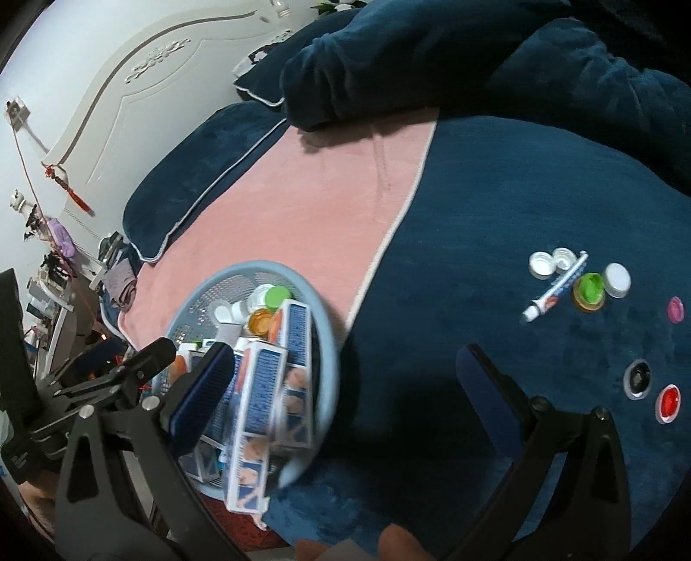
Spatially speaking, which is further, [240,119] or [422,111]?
[240,119]

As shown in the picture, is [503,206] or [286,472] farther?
[503,206]

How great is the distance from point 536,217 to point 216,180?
26.52 inches

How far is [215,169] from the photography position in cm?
61.6

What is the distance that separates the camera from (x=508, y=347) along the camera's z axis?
0.209 m

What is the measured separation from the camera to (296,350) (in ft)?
0.660

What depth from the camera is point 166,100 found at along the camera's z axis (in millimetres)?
635

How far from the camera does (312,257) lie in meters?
0.369

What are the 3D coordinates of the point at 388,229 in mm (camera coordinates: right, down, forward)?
(63, -61, 349)

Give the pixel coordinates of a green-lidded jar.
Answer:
(589,290)

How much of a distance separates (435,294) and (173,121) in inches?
39.39

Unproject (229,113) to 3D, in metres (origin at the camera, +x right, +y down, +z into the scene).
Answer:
(-0.377, -0.544, 0.716)

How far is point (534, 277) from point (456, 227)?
119 mm

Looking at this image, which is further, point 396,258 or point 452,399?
point 396,258

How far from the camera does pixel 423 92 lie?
38.4cm

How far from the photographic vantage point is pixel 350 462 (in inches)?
8.16

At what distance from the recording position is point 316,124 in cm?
50.6

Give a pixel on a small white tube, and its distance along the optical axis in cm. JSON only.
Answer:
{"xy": [557, 290], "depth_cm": 20.0}

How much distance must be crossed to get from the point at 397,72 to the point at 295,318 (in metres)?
0.409

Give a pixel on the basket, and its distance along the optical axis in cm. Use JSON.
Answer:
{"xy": [263, 266], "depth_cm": 28.1}
